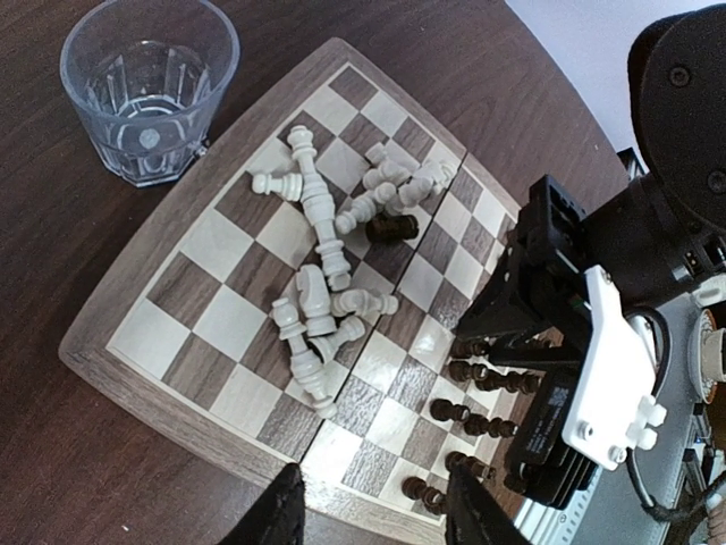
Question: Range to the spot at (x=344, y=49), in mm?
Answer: 257 millimeters

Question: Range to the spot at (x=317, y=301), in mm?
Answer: 202 millimeters

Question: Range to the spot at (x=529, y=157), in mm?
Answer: 389 millimeters

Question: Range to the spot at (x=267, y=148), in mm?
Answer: 217 millimeters

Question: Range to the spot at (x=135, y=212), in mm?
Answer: 195 millimeters

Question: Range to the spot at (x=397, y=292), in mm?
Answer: 244 millimeters

